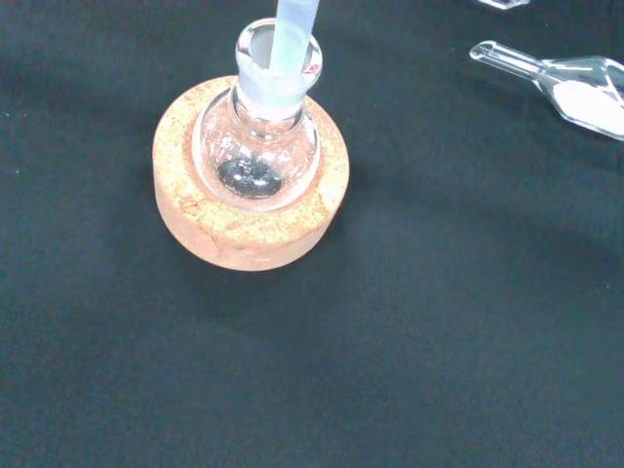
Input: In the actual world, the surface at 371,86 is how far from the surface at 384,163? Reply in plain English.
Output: Roughly 0.045m in a straight line.
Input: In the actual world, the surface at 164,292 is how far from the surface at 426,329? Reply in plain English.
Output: Roughly 0.110m in a straight line.
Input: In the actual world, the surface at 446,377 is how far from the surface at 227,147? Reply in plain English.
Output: Roughly 0.129m in a straight line.
